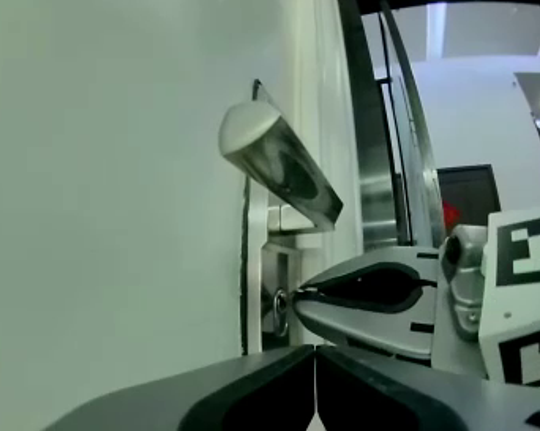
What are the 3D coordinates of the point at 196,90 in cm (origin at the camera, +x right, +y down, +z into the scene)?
(-4.9, -8.2, 14.8)

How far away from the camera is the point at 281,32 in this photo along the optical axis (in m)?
0.28

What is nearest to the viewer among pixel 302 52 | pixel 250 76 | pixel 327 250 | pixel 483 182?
pixel 250 76

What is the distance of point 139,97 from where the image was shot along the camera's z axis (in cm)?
11.2

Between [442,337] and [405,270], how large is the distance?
0.190ft

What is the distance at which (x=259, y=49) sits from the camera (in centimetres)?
22.6

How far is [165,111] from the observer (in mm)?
126

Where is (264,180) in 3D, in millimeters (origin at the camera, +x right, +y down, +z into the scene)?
(-2, -14, 97)

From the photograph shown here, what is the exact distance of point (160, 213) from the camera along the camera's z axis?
4.71 inches

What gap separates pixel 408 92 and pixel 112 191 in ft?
2.48

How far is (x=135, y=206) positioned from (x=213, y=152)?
0.07 metres

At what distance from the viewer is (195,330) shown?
0.415 ft

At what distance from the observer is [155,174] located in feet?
0.39

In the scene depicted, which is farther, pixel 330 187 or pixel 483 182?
pixel 483 182

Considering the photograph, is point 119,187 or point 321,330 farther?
point 321,330

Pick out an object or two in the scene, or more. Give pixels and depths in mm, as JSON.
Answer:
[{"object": "lock cylinder", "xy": [277, 303], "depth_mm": 181}]

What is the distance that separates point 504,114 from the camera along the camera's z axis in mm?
1761

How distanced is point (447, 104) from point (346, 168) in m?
2.69
